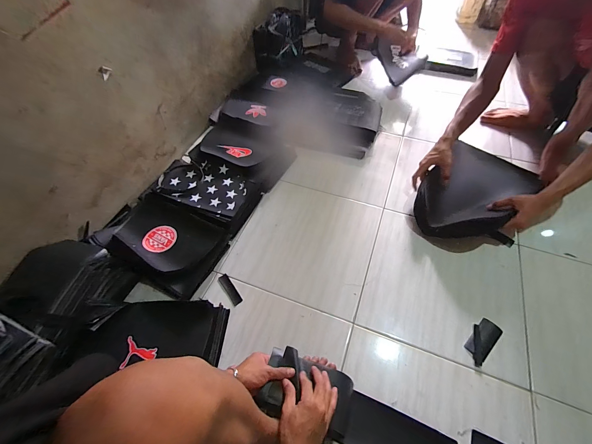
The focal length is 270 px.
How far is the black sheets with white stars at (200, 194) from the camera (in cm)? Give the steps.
Endpoints: (167, 168), (249, 216)
Real span ≈ 32.6 cm
Span in the image = √((249 − 167)² + (216 − 168)²) = 95 px
Depth = focal length × real span ÷ span in the image = 270 × 32.6 ÷ 95 = 92.7 cm
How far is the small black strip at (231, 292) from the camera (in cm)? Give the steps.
Endpoints: (220, 275), (238, 304)
Real span ≈ 9.4 cm
Span in the image = √((238 − 220)² + (304 − 275)²) = 34 px
Depth = focal length × real span ÷ span in the image = 270 × 9.4 ÷ 34 = 74.6 cm
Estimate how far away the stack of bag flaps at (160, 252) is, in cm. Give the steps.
Endpoints: (128, 213), (210, 272)
Real span ≈ 29.2 cm
Span in the image = √((210 − 128)² + (272 − 213)²) = 101 px
Depth = focal length × real span ÷ span in the image = 270 × 29.2 ÷ 101 = 78.1 cm
